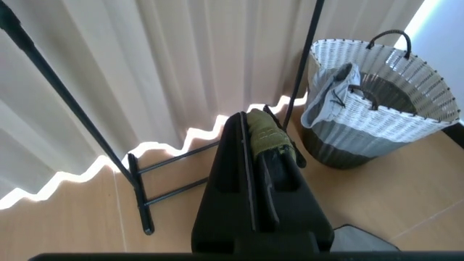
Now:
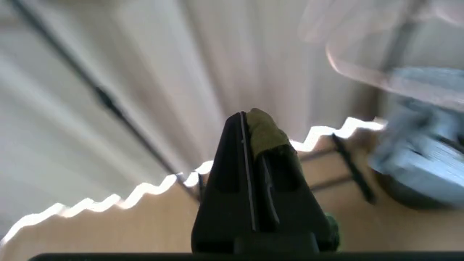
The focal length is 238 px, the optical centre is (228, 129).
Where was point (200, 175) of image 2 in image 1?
[132, 157]
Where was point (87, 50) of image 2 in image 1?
out of view
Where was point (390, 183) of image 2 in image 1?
[316, 144]
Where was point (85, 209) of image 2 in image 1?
out of view
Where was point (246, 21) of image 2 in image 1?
out of view
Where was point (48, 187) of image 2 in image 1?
out of view
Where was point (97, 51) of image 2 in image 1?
out of view
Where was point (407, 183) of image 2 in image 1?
[330, 140]
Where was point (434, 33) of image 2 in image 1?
[342, 10]
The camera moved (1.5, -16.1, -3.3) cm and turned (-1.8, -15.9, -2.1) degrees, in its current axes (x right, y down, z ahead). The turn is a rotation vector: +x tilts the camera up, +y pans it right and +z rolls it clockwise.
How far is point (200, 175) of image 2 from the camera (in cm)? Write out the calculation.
Match in image 1: (132, 157)
Lens distortion: small
Without the rotation = (132, 157) rotated by (1.8, 15.9, 2.1) degrees = (202, 146)
Shift in y = 146 - 175 = -29 px
Pixels from centre = 146 - 129 = 17 px
Depth = (focal length * move down - pixels from centre * move ahead) / shift = (238 * (-16.1) - 17 * (-3.3)) / (-29) = (-3831.8 - (-56.1)) / (-29) = -3775.7 / (-29) = 130.2 cm
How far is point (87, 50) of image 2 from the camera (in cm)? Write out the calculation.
Match in image 1: out of view, so can't triangulate
Estimated depth ≈ 57.8 cm
